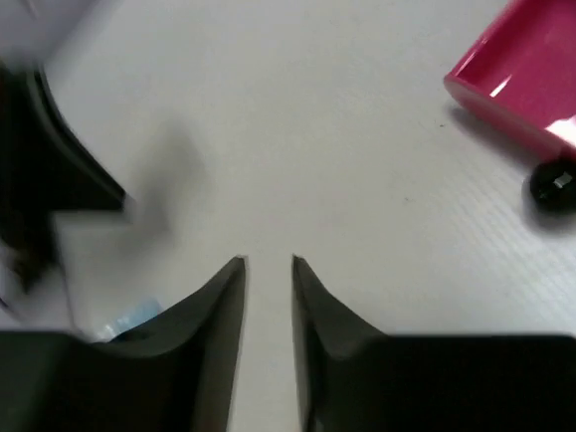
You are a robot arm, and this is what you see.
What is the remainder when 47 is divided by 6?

The remainder is 5

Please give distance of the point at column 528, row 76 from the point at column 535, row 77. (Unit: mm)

4

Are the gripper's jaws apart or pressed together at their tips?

Apart, with a gap between them

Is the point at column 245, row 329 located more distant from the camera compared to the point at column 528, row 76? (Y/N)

Y.

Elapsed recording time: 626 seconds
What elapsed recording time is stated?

The stated elapsed recording time is 626 seconds.

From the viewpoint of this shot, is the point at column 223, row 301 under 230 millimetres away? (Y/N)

Y.

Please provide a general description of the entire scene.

The photograph looks onto a pale, smooth surface, with the two dark jaws of a gripper reaching in from the bottom edge. A glossy pink or magenta object, resembling a tray or box, is partly visible at the upper right, with a shiny, rounded black object beside it. A blurred dark shape occupies the left side, and a small light blue patch lies near the lower left.

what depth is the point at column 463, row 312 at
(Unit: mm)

226

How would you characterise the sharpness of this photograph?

The photograph is generally soft, and the dark shape on the left is markedly blurred.

